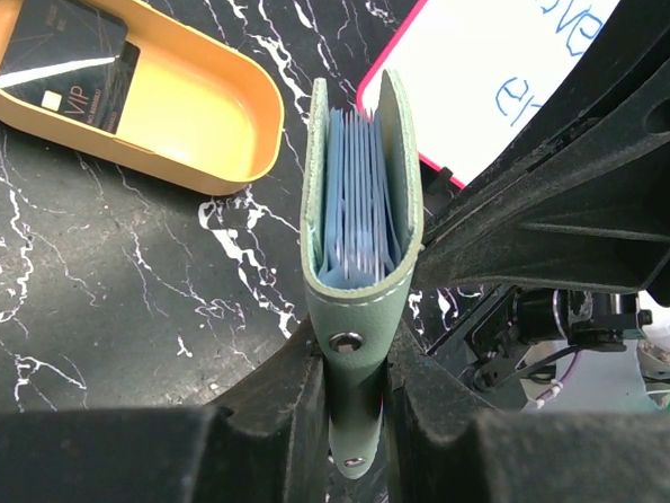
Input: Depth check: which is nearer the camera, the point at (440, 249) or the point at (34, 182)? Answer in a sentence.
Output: Weighing the point at (440, 249) against the point at (34, 182) for camera distance, the nearer is the point at (440, 249).
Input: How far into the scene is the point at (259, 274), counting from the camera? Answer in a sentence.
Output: The picture puts the point at (259, 274) at a depth of 38.5 centimeters.
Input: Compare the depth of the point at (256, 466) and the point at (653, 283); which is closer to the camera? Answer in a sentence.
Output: Looking at the point at (256, 466) and the point at (653, 283), the camera sits closer to the point at (256, 466).
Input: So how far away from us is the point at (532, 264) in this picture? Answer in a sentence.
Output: From the look of it, the point at (532, 264) is 15.5 centimeters from the camera.
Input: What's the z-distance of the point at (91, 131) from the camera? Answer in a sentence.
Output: The point at (91, 131) has a depth from the camera of 29.1 centimeters.
